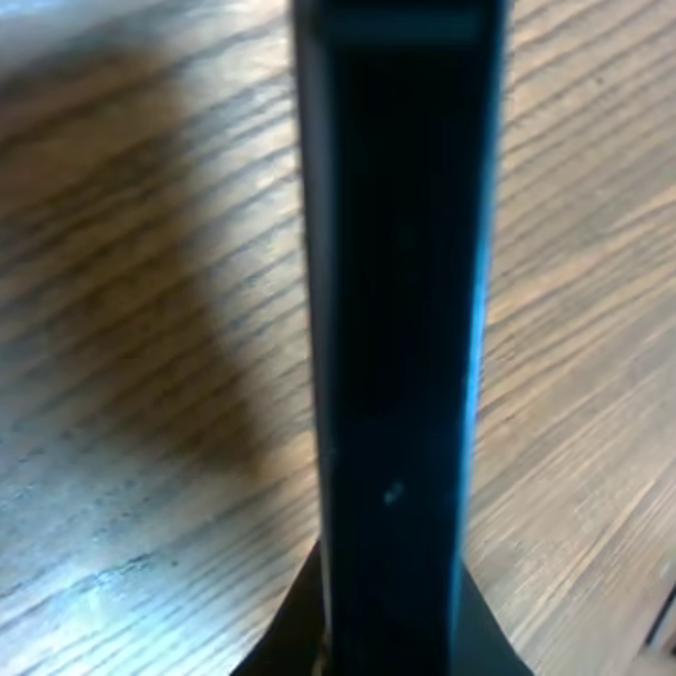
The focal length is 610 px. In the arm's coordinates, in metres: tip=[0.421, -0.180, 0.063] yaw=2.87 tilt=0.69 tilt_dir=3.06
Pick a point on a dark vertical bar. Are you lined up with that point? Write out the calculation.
Dark vertical bar: pixel (400, 59)
Spot straight below the gripper: (204, 402)
Gap right in the image: about -0.022 m (measured parallel to the ground, though from here the point appears right of the landing spot)
Gap up in the image: about 0.067 m
Image right, in the arm's axes = (cos(yaw), sin(yaw)) = (cos(2.87), sin(2.87)) = (-0.963, 0.268)
Image up, in the arm's axes = (-sin(yaw), cos(yaw)) = (-0.268, -0.963)
Move = gap right * image right + gap up * image up = -0.022 * (-0.963, 0.268) + 0.067 * (-0.268, -0.963) = (0.003, -0.070) m
New position = tip + move = (0.421, -0.180) + (0.003, -0.070) = (0.424, -0.250) m
Distance to move = sqrt(0.003^2 + (-0.070)^2) = 0.070 m
Lined up (within 0.02 m)? 0.070 >= 0.02, so no
